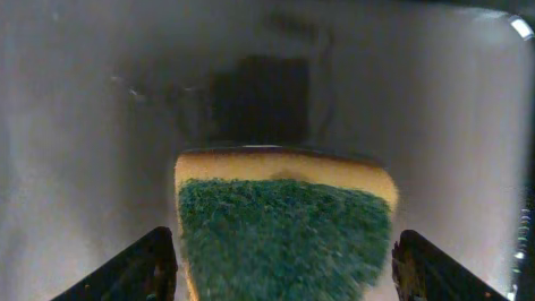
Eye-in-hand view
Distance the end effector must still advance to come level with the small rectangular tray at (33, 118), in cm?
Something like 2.1 cm.
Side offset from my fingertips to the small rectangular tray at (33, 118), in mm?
Estimate: 70 mm to the left.
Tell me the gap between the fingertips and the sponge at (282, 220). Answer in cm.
Something like 1.5 cm.
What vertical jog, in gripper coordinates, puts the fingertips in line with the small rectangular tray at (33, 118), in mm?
You'd move 27 mm up.
